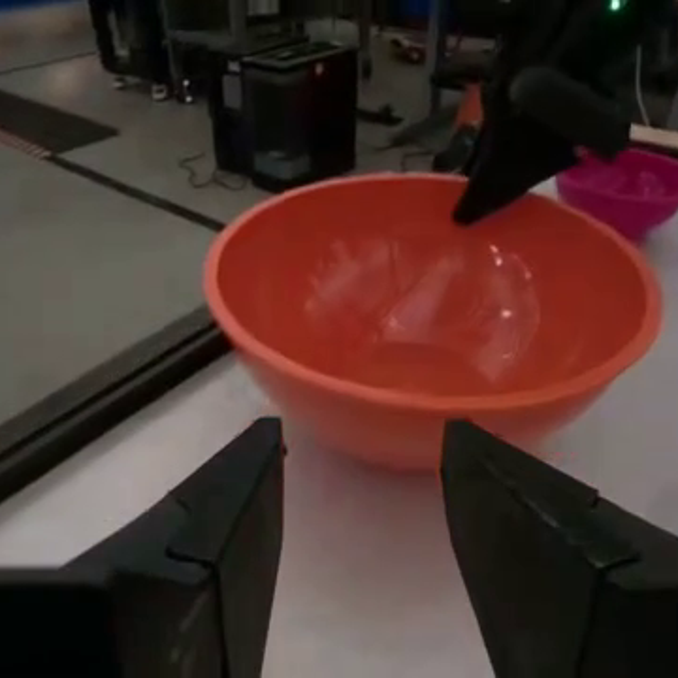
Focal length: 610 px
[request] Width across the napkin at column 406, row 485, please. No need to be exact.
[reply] not in view
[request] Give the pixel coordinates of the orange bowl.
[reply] column 437, row 309
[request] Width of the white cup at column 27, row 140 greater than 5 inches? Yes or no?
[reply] can't see any white cup
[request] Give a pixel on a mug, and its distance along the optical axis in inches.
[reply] not found
